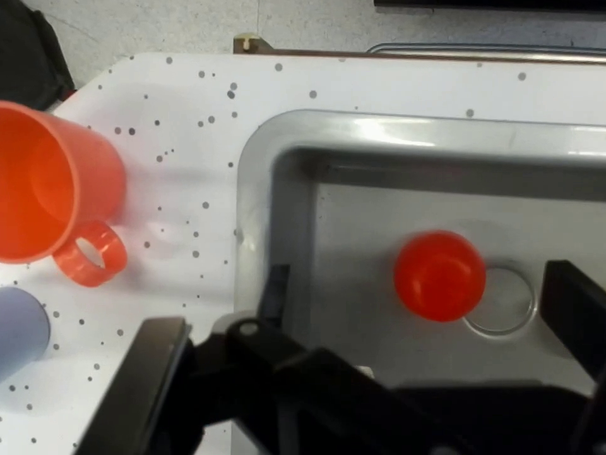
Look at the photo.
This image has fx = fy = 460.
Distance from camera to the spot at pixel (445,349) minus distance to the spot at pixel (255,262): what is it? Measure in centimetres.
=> 4.5 centimetres
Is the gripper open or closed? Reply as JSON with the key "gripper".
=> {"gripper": "open"}
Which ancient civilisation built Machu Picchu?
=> The Inca
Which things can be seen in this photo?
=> In view are a metal sink, a round red object, an orange cup with a handle, a bluish-grey object, a speckled white surface and black gripper parts.
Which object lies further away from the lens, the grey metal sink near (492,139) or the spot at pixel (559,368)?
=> the spot at pixel (559,368)
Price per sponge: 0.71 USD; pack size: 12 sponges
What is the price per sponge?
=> The price per sponge is 0.71 USD.
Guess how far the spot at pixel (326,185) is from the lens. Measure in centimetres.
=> 25.1 centimetres
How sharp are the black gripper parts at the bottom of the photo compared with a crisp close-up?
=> They look somewhat soft and blurry rather than crisp.
